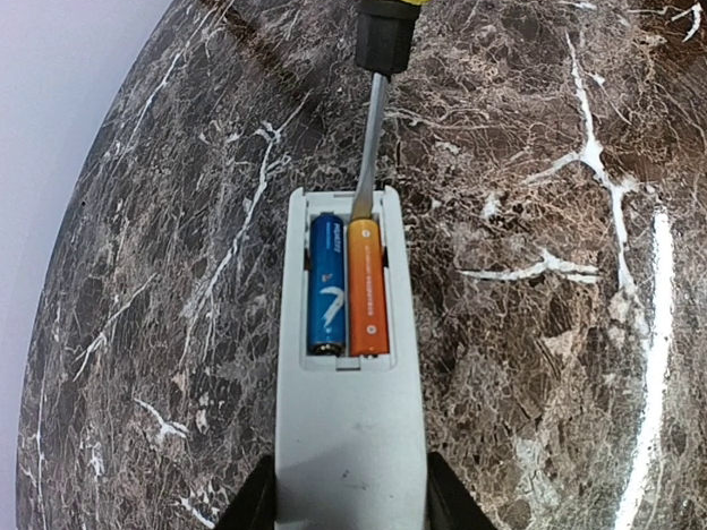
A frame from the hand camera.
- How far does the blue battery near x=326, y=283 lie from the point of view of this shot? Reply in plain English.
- The estimated depth of the blue battery near x=326, y=283 from the camera is 11 centimetres.
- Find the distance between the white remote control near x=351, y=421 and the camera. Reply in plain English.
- The image puts the white remote control near x=351, y=421 at a depth of 8 centimetres.
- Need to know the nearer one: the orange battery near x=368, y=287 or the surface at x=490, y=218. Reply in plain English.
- Of the orange battery near x=368, y=287 and the surface at x=490, y=218, the one in front from the camera's view is the orange battery near x=368, y=287.
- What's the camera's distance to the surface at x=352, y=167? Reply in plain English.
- The surface at x=352, y=167 sits 24 centimetres from the camera.
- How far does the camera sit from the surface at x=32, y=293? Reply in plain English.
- The scene depth at the surface at x=32, y=293 is 42 centimetres.
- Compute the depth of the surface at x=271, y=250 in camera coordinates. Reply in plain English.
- The image puts the surface at x=271, y=250 at a depth of 25 centimetres.
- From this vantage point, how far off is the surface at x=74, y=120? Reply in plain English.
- The estimated depth of the surface at x=74, y=120 from the camera is 45 centimetres.
